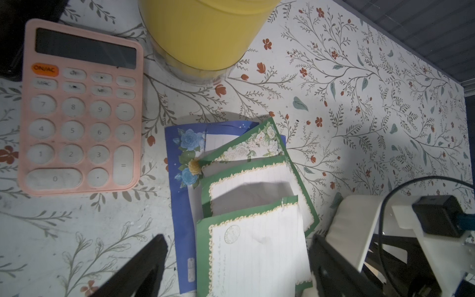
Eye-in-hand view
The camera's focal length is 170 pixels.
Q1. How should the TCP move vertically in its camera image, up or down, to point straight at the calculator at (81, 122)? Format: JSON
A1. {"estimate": "up"}

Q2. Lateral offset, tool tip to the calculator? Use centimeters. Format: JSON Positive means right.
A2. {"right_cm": -13.8}

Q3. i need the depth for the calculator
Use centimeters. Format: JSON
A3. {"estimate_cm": 14.8}

